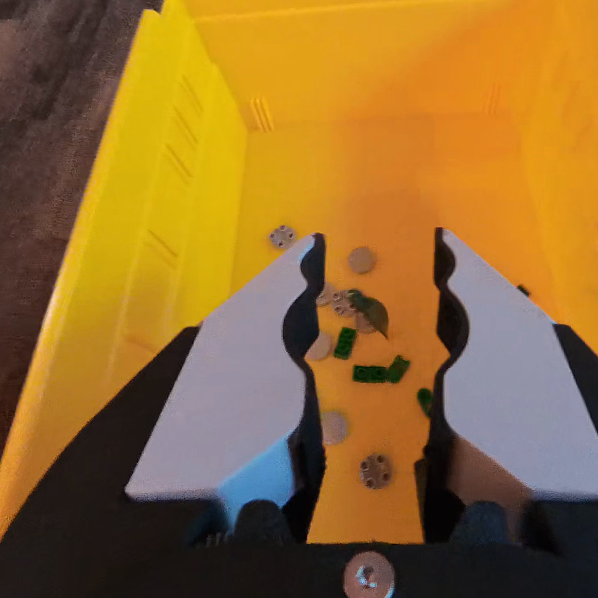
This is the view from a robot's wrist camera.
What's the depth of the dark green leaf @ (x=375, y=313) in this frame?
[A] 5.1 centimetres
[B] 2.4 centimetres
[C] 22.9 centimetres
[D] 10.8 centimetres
[C]
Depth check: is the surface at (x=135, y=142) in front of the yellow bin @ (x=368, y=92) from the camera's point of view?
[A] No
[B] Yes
[B]
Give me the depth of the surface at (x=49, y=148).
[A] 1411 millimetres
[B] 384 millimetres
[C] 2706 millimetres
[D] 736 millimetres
[A]
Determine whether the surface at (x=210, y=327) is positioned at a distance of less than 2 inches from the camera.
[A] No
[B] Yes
[A]
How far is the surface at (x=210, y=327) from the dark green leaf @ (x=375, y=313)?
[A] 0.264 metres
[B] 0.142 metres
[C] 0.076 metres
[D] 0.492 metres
[B]
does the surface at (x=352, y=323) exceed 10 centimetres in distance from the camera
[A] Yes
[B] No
[A]
